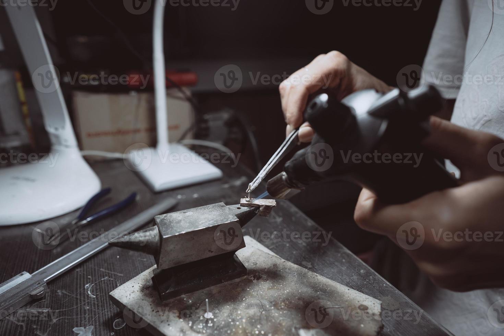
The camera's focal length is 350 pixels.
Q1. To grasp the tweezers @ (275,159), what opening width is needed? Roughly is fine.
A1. About 1 cm

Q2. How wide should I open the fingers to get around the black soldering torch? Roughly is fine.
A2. About 8 cm

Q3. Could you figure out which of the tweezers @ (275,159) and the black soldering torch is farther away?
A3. The tweezers

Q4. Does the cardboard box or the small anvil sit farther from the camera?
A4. The cardboard box

